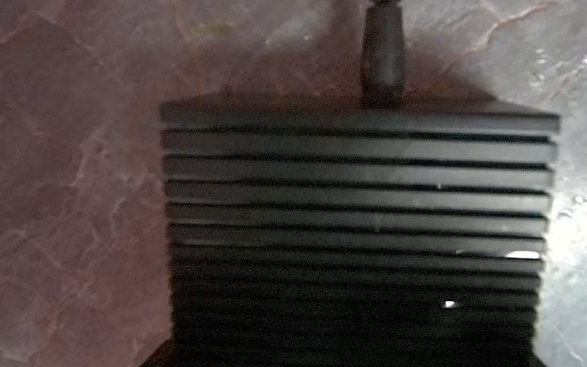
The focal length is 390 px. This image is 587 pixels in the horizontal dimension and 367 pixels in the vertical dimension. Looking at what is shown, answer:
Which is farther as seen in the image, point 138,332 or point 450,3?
point 138,332

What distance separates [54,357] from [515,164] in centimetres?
12.2

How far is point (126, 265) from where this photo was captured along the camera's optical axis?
0.106 meters

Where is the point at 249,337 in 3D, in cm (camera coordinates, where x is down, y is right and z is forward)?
(2.5, -0.7, 7.4)

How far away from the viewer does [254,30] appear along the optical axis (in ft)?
0.287

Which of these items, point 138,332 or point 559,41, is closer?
point 559,41

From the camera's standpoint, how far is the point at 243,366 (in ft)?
0.247

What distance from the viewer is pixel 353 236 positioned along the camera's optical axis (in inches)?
2.59

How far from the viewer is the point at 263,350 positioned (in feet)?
0.243

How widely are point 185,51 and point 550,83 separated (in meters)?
0.084

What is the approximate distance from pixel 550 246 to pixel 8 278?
137 millimetres

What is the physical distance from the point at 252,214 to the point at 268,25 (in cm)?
4.3

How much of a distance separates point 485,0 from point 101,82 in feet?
0.298

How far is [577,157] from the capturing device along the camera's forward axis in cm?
8.3

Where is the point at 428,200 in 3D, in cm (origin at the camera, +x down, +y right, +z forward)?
(0.2, 2.2, 6.2)

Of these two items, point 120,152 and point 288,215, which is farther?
point 120,152

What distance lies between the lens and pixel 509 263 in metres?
0.063

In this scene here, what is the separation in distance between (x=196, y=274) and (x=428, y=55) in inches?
2.51

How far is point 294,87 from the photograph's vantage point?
8.9 centimetres

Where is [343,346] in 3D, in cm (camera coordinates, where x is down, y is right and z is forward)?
(2.7, 0.9, 7.1)

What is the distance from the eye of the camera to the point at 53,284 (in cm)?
11.1
